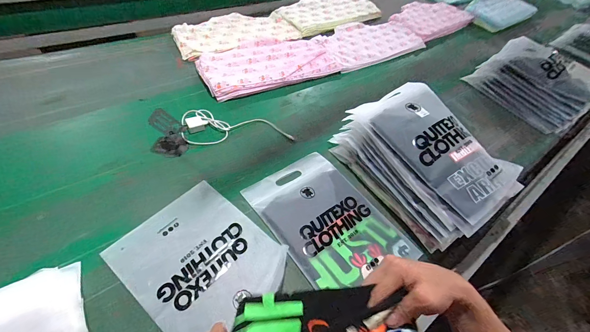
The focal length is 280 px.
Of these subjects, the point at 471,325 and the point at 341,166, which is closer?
the point at 471,325

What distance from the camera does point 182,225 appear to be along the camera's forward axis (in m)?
0.598

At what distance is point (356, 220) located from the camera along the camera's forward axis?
2.098ft

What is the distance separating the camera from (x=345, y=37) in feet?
3.982

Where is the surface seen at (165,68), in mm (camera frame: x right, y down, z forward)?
(-454, -344, 974)

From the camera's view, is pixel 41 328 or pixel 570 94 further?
pixel 570 94

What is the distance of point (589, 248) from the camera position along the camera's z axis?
59.0cm

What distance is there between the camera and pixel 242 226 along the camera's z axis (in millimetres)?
608

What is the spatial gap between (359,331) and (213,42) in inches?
42.98

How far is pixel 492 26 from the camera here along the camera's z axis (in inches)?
63.75

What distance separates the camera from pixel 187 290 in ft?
1.705

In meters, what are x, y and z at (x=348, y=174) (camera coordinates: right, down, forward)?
(0.141, 0.023, 0.734)

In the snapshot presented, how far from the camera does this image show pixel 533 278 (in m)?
0.746

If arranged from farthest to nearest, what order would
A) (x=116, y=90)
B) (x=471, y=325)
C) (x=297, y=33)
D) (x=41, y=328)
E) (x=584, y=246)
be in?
(x=297, y=33) > (x=116, y=90) > (x=584, y=246) > (x=41, y=328) > (x=471, y=325)

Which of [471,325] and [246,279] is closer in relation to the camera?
[471,325]

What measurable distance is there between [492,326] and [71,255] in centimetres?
70.0

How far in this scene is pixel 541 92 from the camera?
3.249 feet

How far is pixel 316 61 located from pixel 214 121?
0.467 m

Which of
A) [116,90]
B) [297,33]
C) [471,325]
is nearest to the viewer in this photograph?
[471,325]

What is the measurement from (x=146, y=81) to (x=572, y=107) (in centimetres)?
143.3

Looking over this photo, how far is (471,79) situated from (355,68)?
479 mm

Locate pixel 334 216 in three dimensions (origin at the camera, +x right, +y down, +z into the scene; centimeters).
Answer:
(9.1, 11.7, 63.8)

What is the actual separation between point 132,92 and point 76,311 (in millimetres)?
672
